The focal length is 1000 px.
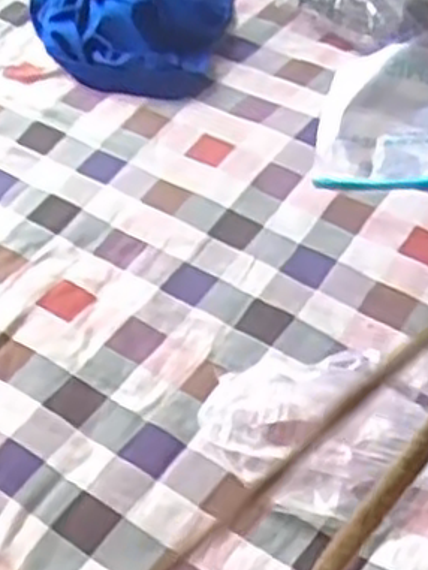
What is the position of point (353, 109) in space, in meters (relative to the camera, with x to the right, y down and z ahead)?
(0.167, -0.208, 1.205)

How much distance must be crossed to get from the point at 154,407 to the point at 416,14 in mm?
632

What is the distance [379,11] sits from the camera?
128.5 centimetres

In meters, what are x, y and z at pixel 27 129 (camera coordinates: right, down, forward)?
(-0.232, -0.193, 1.240)

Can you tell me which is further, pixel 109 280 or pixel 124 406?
pixel 109 280

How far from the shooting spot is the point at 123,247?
1.127m

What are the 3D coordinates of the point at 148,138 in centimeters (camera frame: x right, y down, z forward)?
(-8.0, -17.9, 122.5)

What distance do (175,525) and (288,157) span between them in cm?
49.8

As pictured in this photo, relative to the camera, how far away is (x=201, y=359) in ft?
3.353

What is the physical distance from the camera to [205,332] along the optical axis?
41.09 inches

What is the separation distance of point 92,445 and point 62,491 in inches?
2.21

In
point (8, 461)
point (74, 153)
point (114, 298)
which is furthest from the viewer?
point (74, 153)

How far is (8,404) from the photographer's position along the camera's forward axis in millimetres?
993

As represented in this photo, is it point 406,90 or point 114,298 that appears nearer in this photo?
point 114,298

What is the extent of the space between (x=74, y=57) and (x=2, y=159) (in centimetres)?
16.4

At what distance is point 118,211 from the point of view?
1.149 metres

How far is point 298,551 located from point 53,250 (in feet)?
1.478

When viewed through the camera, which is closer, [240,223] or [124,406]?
[124,406]

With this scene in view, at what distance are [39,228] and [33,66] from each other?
273 millimetres

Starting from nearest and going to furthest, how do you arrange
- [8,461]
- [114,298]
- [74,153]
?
[8,461]
[114,298]
[74,153]

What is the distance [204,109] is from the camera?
1254mm

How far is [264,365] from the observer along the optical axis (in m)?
0.991

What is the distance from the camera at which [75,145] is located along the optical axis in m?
1.225
